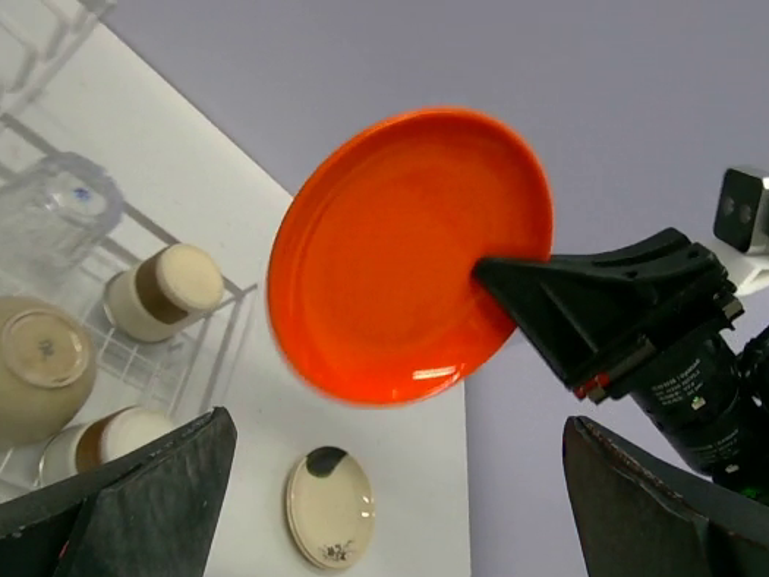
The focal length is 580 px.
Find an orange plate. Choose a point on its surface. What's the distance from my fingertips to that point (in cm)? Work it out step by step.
Where the fingertips would meet: at (396, 423), depth ≈ 14.9 cm
Orange plate: at (381, 314), depth ≈ 29.4 cm
Forward = object depth - fingertip depth = 29.4 - 14.9 = 14.5 cm
Right of the fingertips ≈ -1.4 cm
Down from the fingertips ≈ -3.9 cm
Straight-line distance = sqrt(forward^2 + right^2 + down^2) = sqrt(14.5^2 + (-1.4)^2 + (-3.9)^2) = 15.1 cm
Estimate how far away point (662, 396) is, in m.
0.322
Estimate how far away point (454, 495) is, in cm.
102.7
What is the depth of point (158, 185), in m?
0.685
